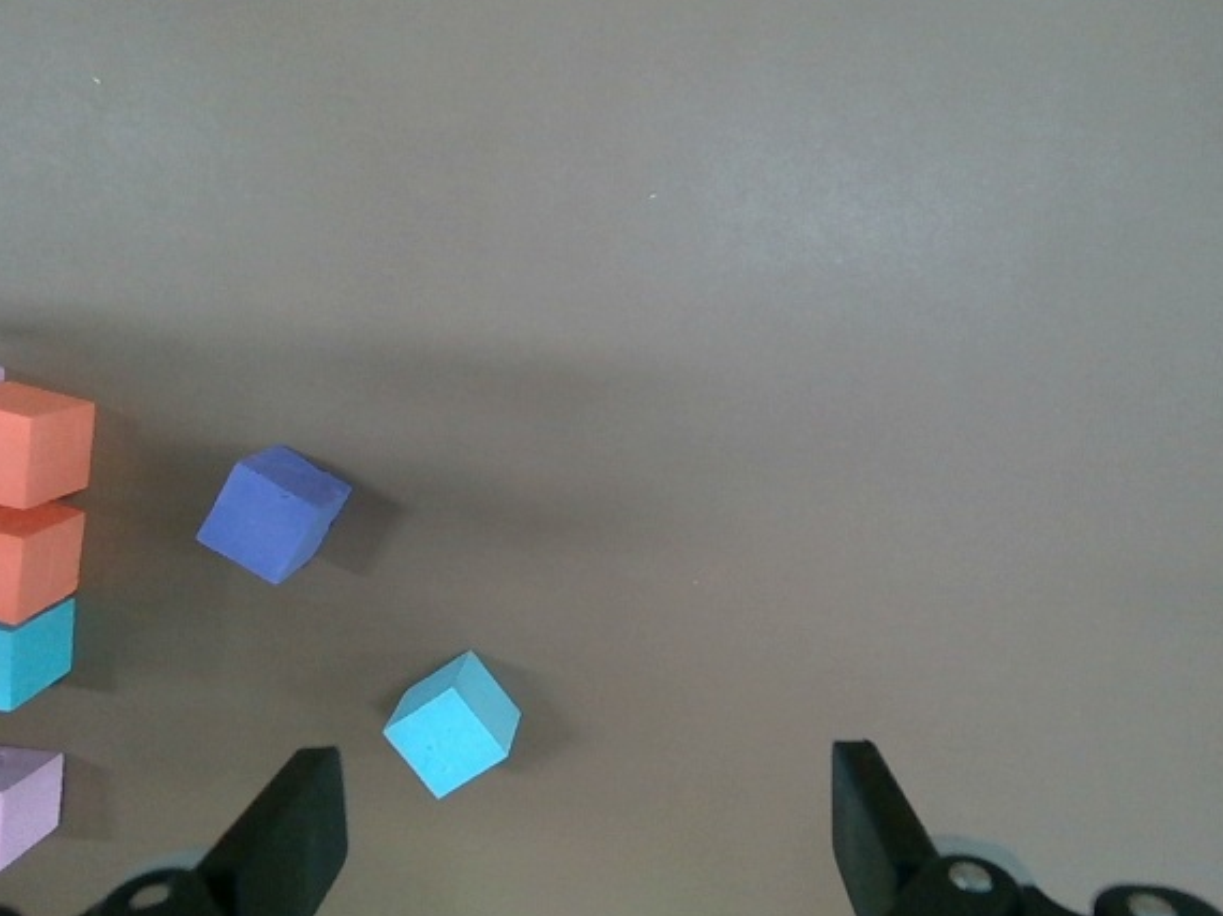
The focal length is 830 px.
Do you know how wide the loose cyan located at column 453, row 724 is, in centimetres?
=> 8.0 cm
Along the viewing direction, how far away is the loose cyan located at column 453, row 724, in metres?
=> 0.540 m
